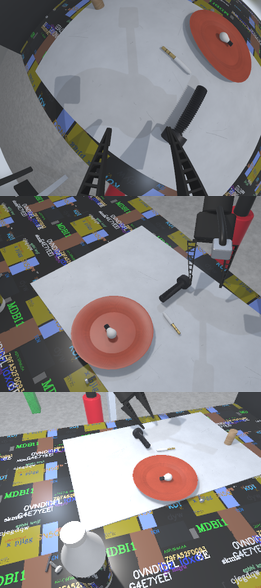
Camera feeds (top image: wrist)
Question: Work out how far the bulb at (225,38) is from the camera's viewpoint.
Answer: 142 mm

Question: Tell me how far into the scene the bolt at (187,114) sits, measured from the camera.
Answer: 138 mm

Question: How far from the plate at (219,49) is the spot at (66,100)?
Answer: 334 mm

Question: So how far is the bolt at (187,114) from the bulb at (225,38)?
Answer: 195 mm

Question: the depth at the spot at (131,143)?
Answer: 167 mm

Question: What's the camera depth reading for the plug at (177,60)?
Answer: 162 mm

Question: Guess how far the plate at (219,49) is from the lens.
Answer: 159 mm

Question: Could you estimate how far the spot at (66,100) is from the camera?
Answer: 187 mm

